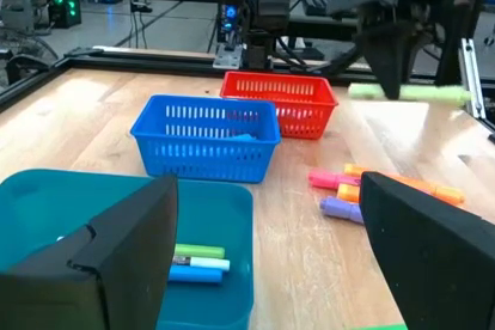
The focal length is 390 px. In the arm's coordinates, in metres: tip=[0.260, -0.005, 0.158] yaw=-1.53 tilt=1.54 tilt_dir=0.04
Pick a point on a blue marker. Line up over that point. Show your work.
Blue marker: at (183, 274)
Where the gripper would land: below the picture
Error right in the picture: about -0.037 m
Error up in the picture: about 0.131 m
Picture right, in the arm's axes = (cos(yaw), sin(yaw)) = (cos(-1.53), sin(-1.53)) = (0.041, -0.999)
Picture up, in the arm's axes = (-sin(yaw), cos(yaw)) = (0.999, 0.041)
Move = error right * picture right + error up * picture up = -0.037 * (0.041, -0.999) + 0.131 * (0.999, 0.041) = (0.129, 0.042) m
Goal = tip + move = (0.260, -0.005) + (0.129, 0.042) = (0.389, 0.037) m
Length of the move = sqrt(0.129^2 + 0.042^2) = 0.136 m
Lined up already (within 0.02 m)? 0.136 >= 0.02, so no
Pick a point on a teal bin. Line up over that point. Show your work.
Teal bin: at (44, 202)
Where the gripper would land: below the picture
Error right in the picture: about -0.154 m
Error up in the picture: about 0.171 m
Picture right, in the arm's axes = (cos(yaw), sin(yaw)) = (cos(-1.53), sin(-1.53)) = (0.041, -0.999)
Picture up, in the arm's axes = (-sin(yaw), cos(yaw)) = (0.999, 0.041)
Move = error right * picture right + error up * picture up = -0.154 * (0.041, -0.999) + 0.171 * (0.999, 0.041) = (0.165, 0.161) m
Goal = tip + move = (0.260, -0.005) + (0.165, 0.161) = (0.425, 0.156) m
Length of the move = sqrt(0.165^2 + 0.161^2) = 0.231 m
Lined up already (within 0.02 m)? 0.231 >= 0.02, so no
